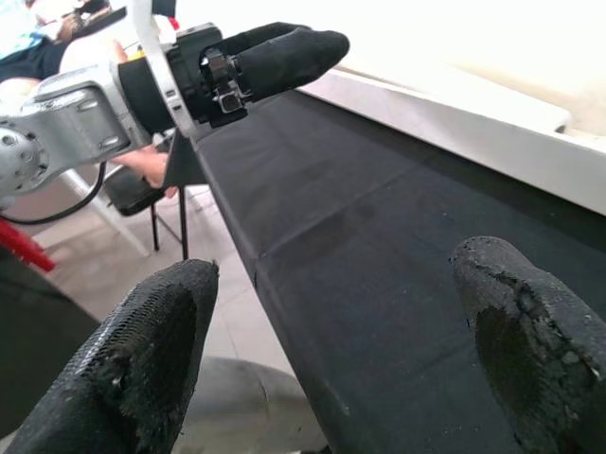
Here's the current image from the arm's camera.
**Question:** How far from the camera would you say the spot at pixel (x=50, y=153) is?
**Answer:** 22.1 centimetres.

**Question:** Is the spot at pixel (x=345, y=147) further back in the scene than the spot at pixel (x=591, y=261)? Reply YES or NO.
**Answer:** YES.

**Question:** I want to know how far the spot at pixel (x=160, y=124) is from the camera.
**Answer:** 23.8 centimetres.

**Question:** distance camera the spot at pixel (x=223, y=145)
**Answer:** 46.1 centimetres.

**Question:** How far off is the spot at pixel (x=441, y=290) from whoever took this picture?
**Answer:** 21.7 centimetres.

**Question:** is the spot at pixel (x=347, y=203) closer than 20 centimetres to the camera
Reply YES or NO.
**Answer:** NO.

**Question:** how far is it the spot at pixel (x=160, y=124) to the spot at pixel (x=347, y=203)
**Answer:** 14.3 centimetres.

